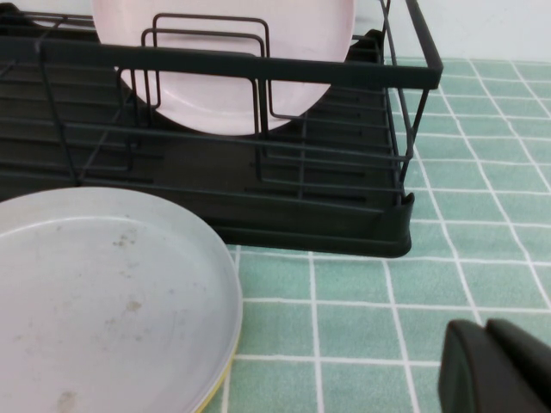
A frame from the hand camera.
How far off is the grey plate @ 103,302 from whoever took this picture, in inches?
Approximately 12 inches.
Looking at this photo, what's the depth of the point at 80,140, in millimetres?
Approximately 401 millimetres.
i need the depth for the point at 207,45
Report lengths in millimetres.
Approximately 387 millimetres.
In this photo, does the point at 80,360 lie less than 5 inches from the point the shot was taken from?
No.
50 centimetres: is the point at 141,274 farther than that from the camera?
No.
